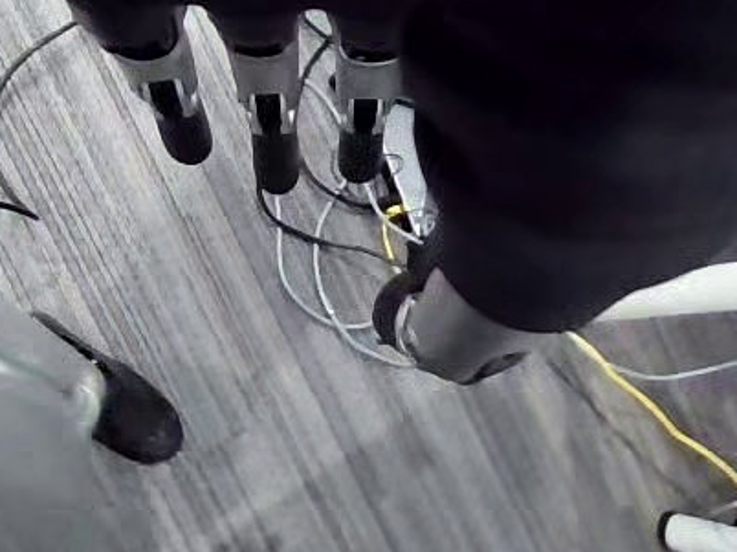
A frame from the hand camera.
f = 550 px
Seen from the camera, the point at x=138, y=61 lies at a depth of 12.0 cm.
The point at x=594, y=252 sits 6.8 cm from the camera.
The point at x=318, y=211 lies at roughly 70.4 cm from the camera.
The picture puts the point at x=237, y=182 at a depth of 65.9 cm.
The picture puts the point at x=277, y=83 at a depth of 14.8 cm.
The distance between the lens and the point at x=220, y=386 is 61.2 cm.
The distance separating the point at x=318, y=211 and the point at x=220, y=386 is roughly 24.6 cm.
